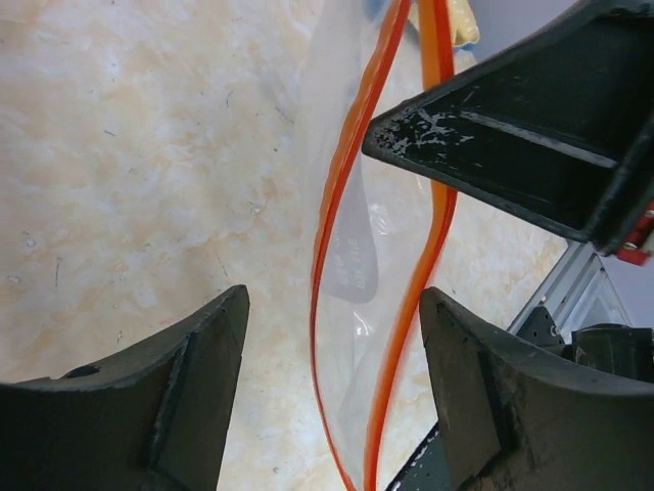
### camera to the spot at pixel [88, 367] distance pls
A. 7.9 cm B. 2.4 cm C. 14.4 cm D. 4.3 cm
A

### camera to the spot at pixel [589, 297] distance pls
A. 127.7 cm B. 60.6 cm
B

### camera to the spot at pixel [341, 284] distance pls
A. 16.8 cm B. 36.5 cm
B

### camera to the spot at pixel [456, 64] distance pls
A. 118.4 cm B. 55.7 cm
B

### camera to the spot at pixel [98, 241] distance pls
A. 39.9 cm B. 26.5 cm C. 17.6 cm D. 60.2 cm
B

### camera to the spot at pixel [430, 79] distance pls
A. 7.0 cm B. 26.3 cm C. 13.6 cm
C

